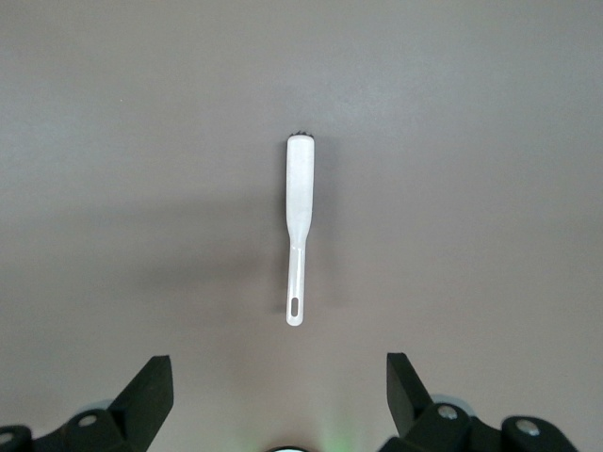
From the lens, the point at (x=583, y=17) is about 51.8 cm away.
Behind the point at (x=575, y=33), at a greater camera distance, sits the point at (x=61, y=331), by 10.6 cm.
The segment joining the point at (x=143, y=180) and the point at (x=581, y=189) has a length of 69.4 cm.
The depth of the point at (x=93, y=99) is 54.1 cm.
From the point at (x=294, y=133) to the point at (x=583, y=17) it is 44.4 cm.
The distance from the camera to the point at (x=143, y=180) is 57.0 cm.
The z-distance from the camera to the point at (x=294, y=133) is 55.3 cm.
